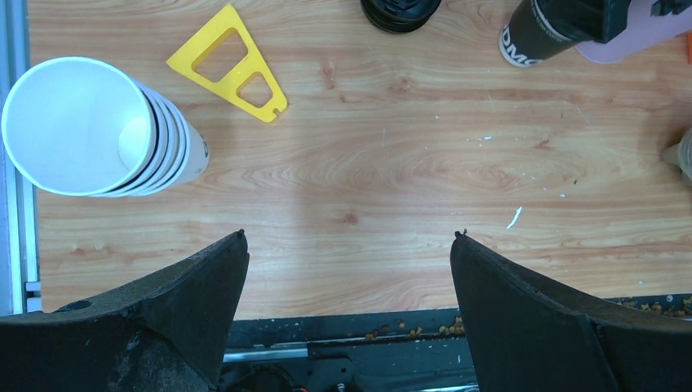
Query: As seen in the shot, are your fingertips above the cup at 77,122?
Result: No.
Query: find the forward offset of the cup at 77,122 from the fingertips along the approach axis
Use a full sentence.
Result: Along the gripper's pointing direction, the cup at 77,122 lies ahead of the fingertips by 13.1 cm.
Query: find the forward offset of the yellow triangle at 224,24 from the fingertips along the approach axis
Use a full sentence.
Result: Along the gripper's pointing direction, the yellow triangle at 224,24 lies ahead of the fingertips by 31.1 cm.
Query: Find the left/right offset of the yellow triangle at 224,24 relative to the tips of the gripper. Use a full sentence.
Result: Taken left-right from the claw, the yellow triangle at 224,24 is located 14.0 cm left.
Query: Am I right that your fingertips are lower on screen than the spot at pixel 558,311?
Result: No.
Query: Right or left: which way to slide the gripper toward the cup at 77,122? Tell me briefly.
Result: The cup at 77,122 lies to the gripper's left.
